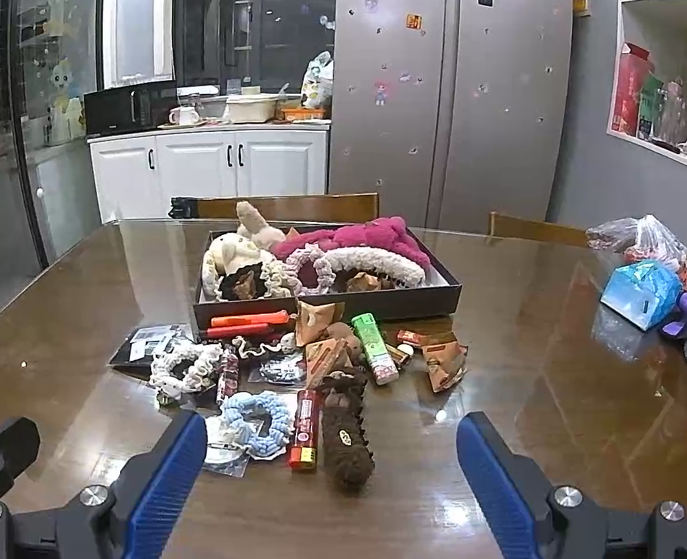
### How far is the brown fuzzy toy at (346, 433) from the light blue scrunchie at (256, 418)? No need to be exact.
It's about 87 millimetres.

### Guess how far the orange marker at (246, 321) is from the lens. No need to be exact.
It's roughly 401 millimetres from the lens.

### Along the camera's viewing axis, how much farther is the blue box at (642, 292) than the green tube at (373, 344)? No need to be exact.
Roughly 80 millimetres farther from the camera.

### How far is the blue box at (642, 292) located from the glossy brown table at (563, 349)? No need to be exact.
Roughly 194 millimetres.

